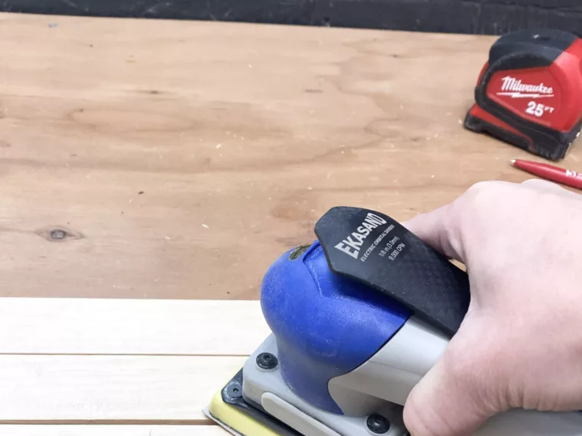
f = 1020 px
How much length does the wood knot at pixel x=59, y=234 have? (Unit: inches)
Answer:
close to 1.0 inches
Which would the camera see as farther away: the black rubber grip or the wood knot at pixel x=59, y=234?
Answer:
The wood knot is further.
